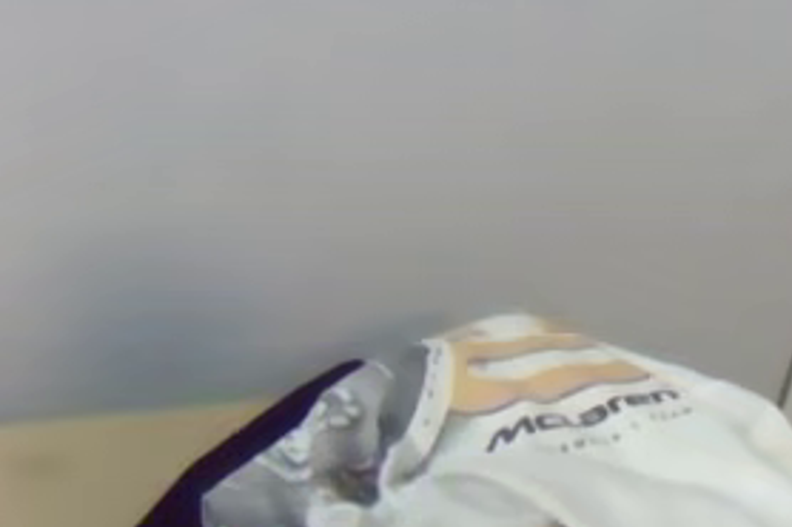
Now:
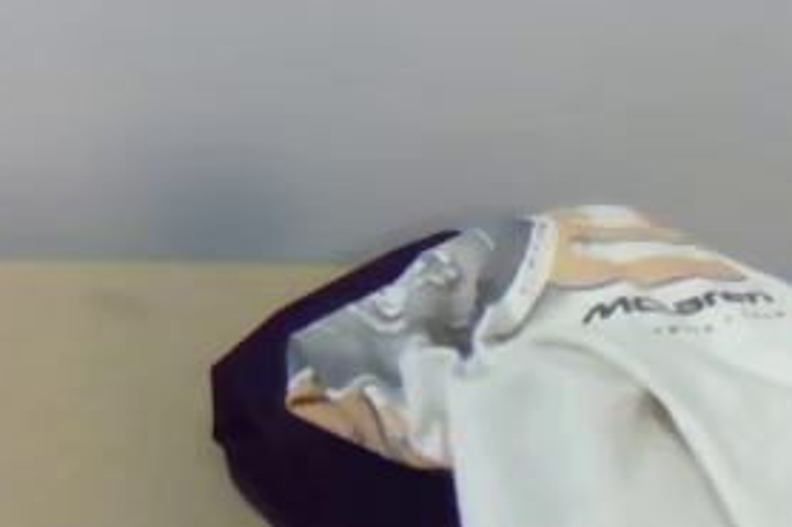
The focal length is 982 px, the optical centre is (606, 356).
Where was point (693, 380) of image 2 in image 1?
[600, 500]
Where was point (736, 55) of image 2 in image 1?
[623, 134]
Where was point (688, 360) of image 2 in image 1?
[594, 478]
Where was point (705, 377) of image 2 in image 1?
[612, 495]
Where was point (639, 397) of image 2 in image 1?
out of view
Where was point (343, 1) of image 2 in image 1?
[221, 133]
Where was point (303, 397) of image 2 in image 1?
out of view
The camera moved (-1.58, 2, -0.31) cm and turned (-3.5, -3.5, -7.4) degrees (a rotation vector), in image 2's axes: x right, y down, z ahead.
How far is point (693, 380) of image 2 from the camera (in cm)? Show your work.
Same point in image 1: (600, 500)
Lens distortion: small
Without the rotation = (600, 500) rotated by (3.5, 3.5, 7.4) degrees = (645, 441)
Disparity in y = 441 − 380 = 61 px
Pixels from centre = 441 − 356 = 85 px
Depth = (focal length × move down − pixels from centre × move ahead) / disparity = (982 × 2 − 85 × (-0.31)) / 61 = (1964 − (-26.35)) / 61 = 1990.35 / 61 = 32.6 cm
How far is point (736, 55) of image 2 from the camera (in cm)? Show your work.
Same point in image 1: (623, 134)
Lens distortion: too large to triangulate
Estimated depth ≈ 62.7 cm
